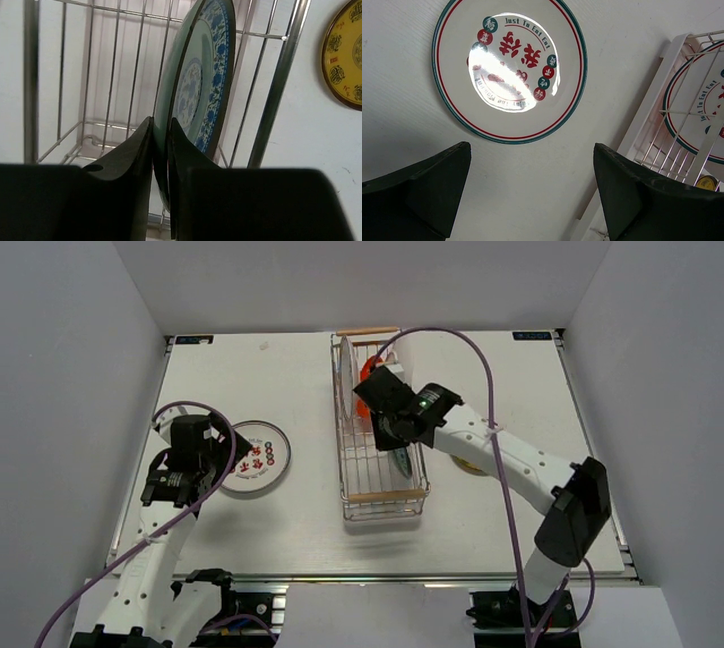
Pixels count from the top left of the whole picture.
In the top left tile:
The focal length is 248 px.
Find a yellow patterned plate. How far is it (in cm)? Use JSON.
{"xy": [352, 57], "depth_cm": 29.8}
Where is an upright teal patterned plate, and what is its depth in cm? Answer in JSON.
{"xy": [201, 79], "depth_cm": 20.8}
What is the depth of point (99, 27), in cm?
30.3
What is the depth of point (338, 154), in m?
0.342
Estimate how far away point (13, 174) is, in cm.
3.3
